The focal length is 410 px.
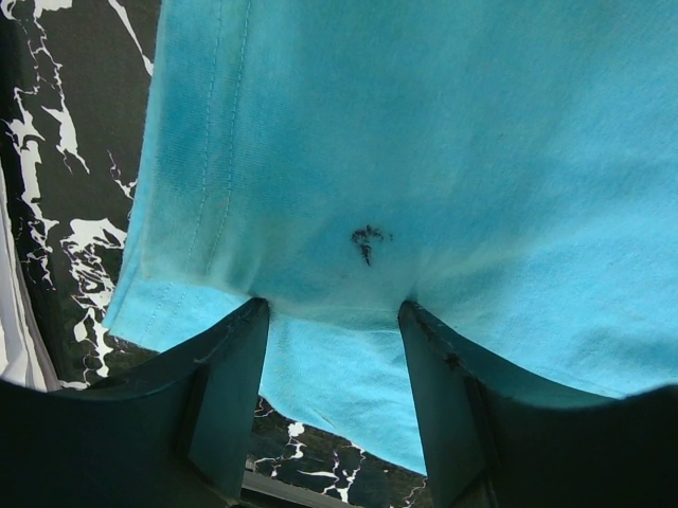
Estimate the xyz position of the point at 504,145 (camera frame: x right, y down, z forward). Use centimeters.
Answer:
(4.3, -3.0, 10.8)

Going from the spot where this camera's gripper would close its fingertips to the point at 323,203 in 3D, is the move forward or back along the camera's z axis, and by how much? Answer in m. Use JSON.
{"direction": "back", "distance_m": 0.021}

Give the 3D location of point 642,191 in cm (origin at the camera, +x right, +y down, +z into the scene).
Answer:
(8.0, -1.8, 10.8)

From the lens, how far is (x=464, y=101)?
0.341 ft

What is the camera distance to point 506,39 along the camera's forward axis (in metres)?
0.094

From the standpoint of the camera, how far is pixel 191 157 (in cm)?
12.7

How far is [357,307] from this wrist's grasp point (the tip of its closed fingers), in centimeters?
0.8

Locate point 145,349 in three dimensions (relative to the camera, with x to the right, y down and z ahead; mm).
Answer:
(-93, 44, 195)

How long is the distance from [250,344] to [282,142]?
5.9cm

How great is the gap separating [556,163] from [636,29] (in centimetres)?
3.2

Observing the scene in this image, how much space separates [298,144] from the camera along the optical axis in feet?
0.390

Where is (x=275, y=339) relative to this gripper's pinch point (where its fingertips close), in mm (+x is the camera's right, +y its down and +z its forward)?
(-24, 14, 19)

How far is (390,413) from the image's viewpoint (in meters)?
0.184

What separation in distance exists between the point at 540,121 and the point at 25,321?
214 millimetres

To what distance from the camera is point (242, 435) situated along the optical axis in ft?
0.368

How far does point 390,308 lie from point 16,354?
17.9 cm

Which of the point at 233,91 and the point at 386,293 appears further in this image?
the point at 386,293

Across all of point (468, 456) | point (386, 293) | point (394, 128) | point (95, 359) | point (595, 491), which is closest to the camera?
point (595, 491)

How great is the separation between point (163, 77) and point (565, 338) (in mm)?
150

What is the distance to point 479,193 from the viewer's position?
0.383 ft

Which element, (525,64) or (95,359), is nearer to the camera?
(525,64)

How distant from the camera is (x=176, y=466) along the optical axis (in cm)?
6.7

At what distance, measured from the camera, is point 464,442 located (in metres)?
0.083

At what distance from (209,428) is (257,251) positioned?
6.9 cm

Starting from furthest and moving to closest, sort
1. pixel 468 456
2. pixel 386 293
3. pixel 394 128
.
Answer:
1. pixel 386 293
2. pixel 394 128
3. pixel 468 456

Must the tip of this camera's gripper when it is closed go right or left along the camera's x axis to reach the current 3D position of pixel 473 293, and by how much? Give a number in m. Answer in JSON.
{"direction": "right", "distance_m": 0.046}

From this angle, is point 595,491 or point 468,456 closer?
point 595,491
